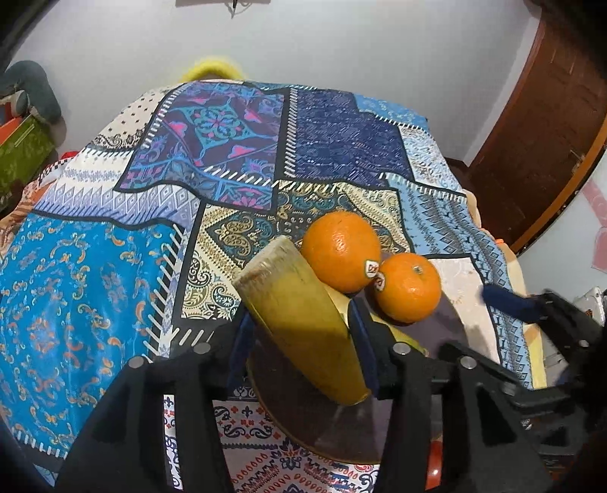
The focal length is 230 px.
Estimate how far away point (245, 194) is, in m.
0.24
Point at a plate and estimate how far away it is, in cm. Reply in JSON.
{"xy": [341, 428], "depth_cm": 11.6}
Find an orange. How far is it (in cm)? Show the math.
Location: (341, 250)
Edge pixels: (320, 217), (367, 285)
Size in pixels = √((367 - 320)² + (285 - 217)²) = 83 px
True size ≈ 6.3 cm
Depth = focal length × true size / size in pixels = 230 × 6.3 / 83 = 17.5 cm
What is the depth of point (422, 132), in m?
0.38
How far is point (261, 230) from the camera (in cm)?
22.5
